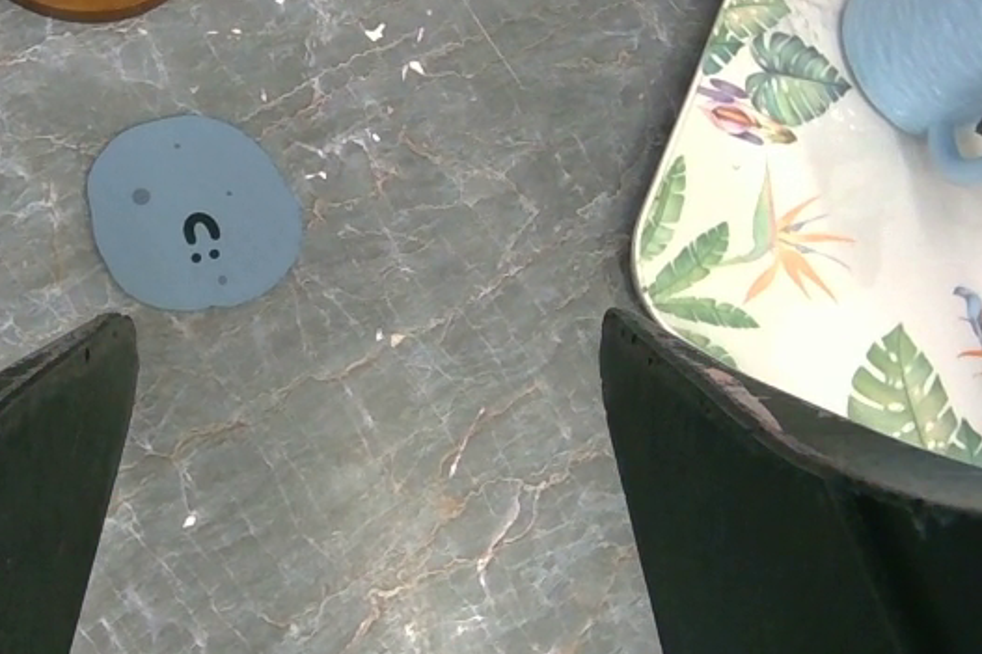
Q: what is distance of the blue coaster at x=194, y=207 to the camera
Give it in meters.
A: 0.334m.
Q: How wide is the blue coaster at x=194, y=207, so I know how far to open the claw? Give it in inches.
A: 3.2in.
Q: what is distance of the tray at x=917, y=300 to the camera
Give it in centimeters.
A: 42.8cm.
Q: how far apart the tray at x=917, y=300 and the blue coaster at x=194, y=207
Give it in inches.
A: 15.0in.
